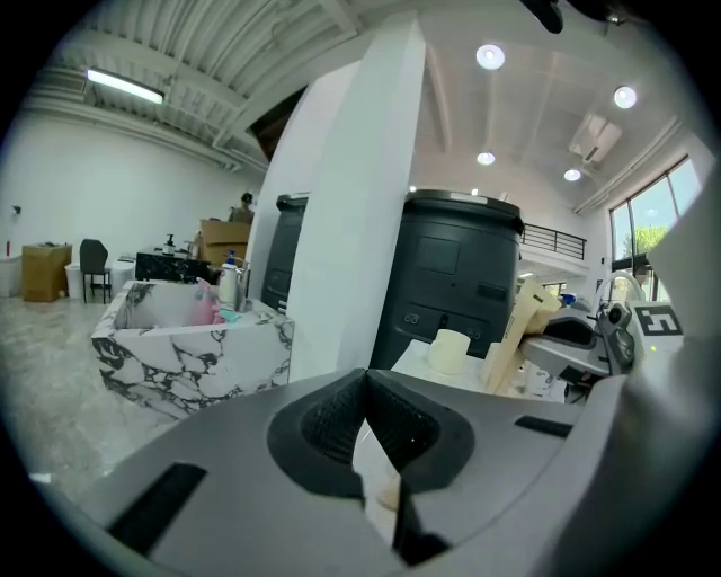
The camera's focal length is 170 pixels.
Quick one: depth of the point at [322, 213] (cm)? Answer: 43.3 cm
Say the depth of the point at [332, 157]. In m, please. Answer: 0.432 m
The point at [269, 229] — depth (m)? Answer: 1.094 m
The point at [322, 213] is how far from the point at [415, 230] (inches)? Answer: 14.4 in
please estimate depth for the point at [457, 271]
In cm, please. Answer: 55.7 cm
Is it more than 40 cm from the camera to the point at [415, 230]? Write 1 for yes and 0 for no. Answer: 1
